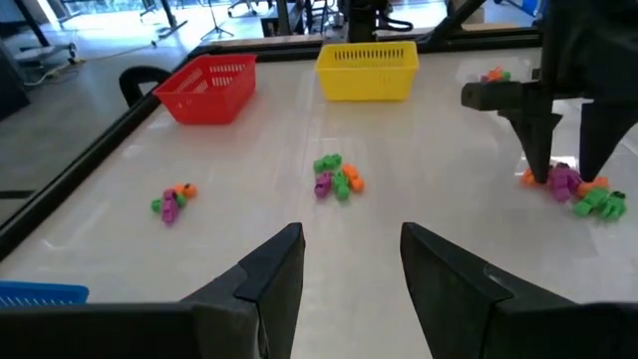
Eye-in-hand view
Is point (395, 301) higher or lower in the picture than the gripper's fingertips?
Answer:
lower
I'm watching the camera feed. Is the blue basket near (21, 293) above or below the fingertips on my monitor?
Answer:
below
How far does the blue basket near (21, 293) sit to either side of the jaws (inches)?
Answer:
left by 8.2 inches
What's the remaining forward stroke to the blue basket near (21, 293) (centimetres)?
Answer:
7.5 centimetres
